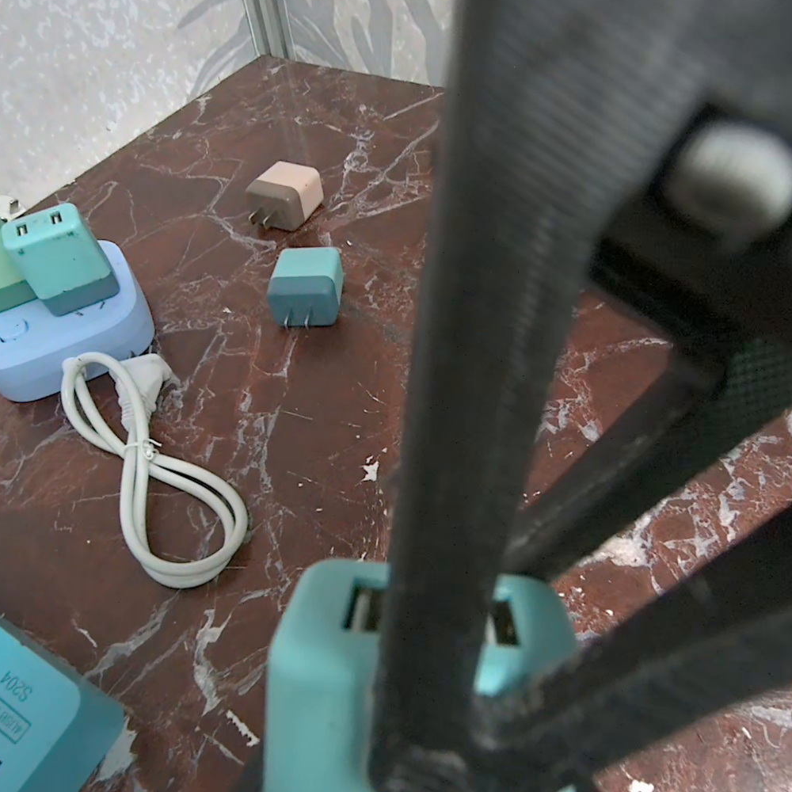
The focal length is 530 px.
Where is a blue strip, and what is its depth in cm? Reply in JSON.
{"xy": [18, 729], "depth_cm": 19.4}
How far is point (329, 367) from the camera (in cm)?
32.9
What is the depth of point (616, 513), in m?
0.082
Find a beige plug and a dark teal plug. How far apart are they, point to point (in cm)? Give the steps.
Beige plug: pixel (283, 195), depth: about 39.3 cm
Dark teal plug: pixel (305, 286), depth: about 33.1 cm
Gap across the image: about 8.7 cm
Depth gap = 39.3 - 33.1 = 6.2 cm
Straight-line distance = sqrt(gap across the image^2 + depth gap^2) = sqrt(8.7^2 + 6.2^2) = 10.7 cm
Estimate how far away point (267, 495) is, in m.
0.279
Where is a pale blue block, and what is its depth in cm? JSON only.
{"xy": [59, 351], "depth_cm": 30.9}
